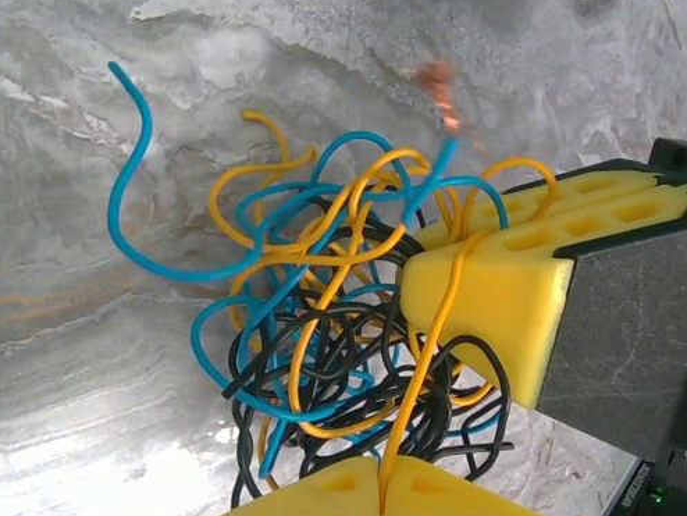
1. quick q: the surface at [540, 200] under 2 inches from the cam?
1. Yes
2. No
2. No
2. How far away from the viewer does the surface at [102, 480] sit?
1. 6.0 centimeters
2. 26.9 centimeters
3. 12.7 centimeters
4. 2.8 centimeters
3. 12.7 centimeters
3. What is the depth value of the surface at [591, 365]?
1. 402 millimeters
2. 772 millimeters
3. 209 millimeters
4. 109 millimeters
4. 109 millimeters
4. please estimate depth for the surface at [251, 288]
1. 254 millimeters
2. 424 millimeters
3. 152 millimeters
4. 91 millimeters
3. 152 millimeters
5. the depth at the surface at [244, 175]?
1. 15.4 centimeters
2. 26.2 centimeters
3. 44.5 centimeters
1. 15.4 centimeters
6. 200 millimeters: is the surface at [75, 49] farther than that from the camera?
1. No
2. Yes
1. No
